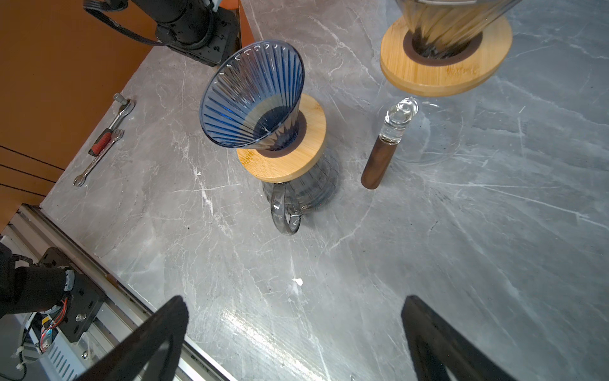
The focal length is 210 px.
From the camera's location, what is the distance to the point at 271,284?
0.907ft

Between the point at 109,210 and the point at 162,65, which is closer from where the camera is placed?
the point at 109,210

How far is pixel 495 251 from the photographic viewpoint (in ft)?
0.73

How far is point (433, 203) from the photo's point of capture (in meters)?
0.26

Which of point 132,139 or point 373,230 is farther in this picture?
point 132,139

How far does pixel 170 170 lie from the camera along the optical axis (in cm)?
40.9

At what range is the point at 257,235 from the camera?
30.7 centimetres

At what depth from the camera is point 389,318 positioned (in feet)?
0.75

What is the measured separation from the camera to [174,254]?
13.26 inches

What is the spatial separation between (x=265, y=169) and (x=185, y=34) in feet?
0.63

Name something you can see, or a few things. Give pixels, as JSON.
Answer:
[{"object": "smoky glass carafe", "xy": [306, 191]}]

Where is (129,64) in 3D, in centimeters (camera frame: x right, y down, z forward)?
(-47.2, -31.7, 60.1)

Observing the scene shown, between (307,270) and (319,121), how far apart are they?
17.0 cm

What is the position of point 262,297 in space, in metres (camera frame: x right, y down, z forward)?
(-0.044, 0.136, 0.274)

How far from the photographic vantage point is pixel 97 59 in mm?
549

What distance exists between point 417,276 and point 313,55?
1.249 ft

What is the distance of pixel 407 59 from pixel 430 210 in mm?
159

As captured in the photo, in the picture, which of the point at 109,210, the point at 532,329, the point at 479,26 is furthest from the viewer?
the point at 109,210
